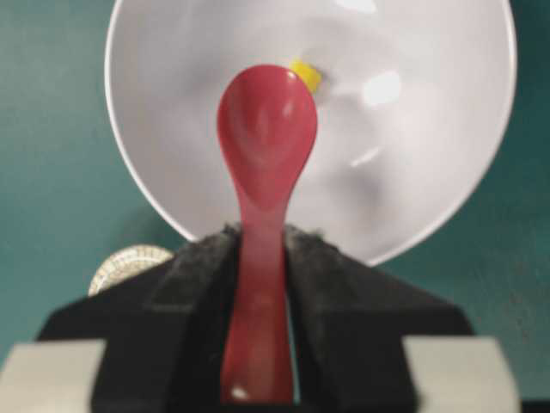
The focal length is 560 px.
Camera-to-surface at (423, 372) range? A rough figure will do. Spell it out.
Seventy-nine millimetres
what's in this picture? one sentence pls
A black gripper holds a pink-red spoon over a white bowl with a small yellow object in it, on a dark green surface.
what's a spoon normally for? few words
Scooping, stirring or eating food
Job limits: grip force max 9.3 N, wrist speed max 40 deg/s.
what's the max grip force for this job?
The max grip force is 9.3 N.
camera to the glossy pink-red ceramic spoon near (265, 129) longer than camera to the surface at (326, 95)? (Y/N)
N
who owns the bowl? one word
Unknown
